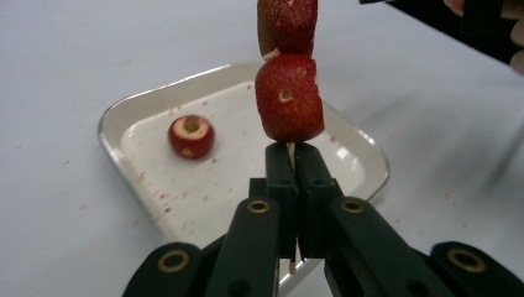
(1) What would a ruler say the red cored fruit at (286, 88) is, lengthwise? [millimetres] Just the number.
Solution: 29
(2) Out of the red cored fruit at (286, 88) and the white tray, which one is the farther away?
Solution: white tray
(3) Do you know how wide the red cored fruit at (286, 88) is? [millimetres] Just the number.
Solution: 20
